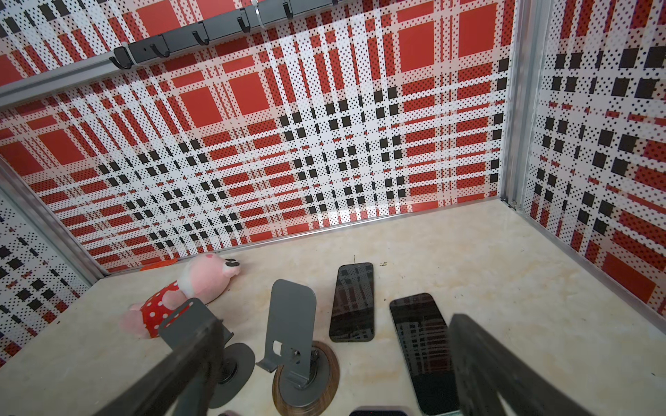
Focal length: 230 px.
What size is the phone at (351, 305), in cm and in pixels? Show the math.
True size ≈ 14.1 cm
Opposite edges: (350, 264), (352, 341)
Size in pixels = √((352 - 350)² + (341 - 264)²) = 77 px
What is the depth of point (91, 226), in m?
0.656
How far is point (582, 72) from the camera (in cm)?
37.3
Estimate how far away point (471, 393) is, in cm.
8.2
